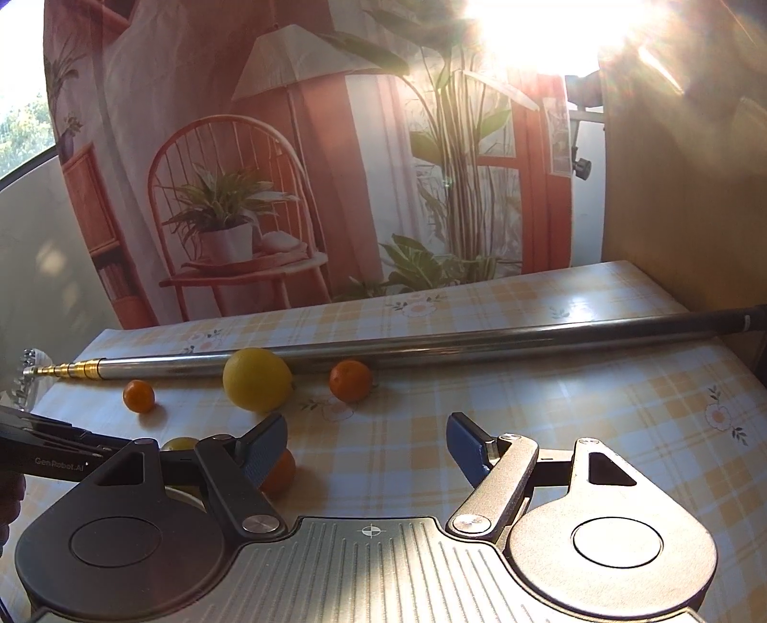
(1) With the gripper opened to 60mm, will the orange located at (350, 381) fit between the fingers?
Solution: Yes
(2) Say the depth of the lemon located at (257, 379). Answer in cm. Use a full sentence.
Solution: The lemon located at (257, 379) is at a depth of 27.8cm.
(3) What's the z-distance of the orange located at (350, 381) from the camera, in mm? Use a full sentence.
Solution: The z-distance from the camera to the orange located at (350, 381) is 283mm.
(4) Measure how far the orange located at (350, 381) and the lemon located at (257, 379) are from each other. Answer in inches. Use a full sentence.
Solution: The 3D distance between the orange located at (350, 381) and the lemon located at (257, 379) comes to 3.0in.
